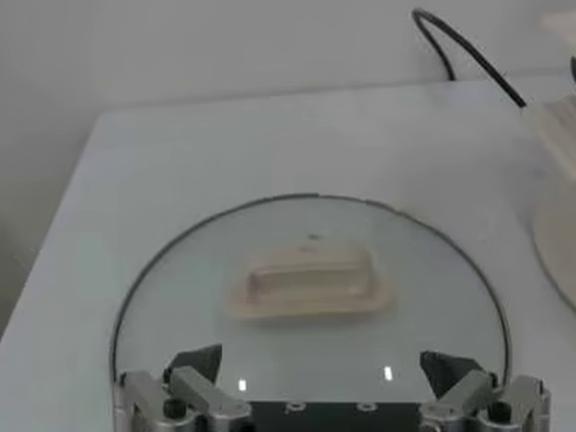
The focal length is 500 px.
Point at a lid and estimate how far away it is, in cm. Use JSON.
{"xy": [315, 282], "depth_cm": 33.6}
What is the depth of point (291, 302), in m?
0.335
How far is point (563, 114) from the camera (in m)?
0.321
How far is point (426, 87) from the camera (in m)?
0.617
